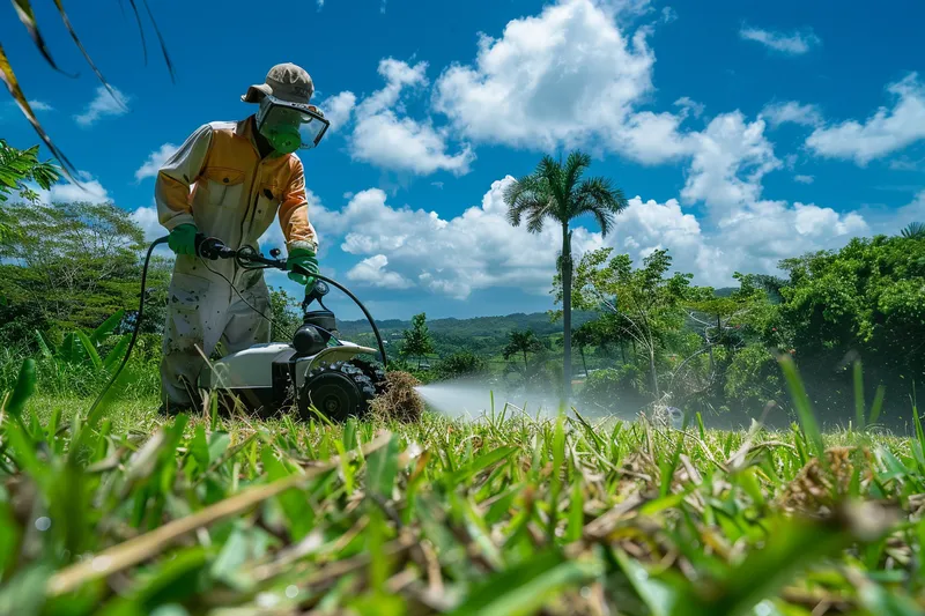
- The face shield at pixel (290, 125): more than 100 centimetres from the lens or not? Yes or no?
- yes
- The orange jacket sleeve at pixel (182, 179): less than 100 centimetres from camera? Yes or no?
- no
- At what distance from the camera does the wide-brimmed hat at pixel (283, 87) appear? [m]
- 3.042 metres
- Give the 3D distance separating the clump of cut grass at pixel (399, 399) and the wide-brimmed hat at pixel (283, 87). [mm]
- 1485 millimetres
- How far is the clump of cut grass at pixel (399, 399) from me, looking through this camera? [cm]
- 273.3 centimetres
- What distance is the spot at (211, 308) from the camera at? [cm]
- 318.1 centimetres
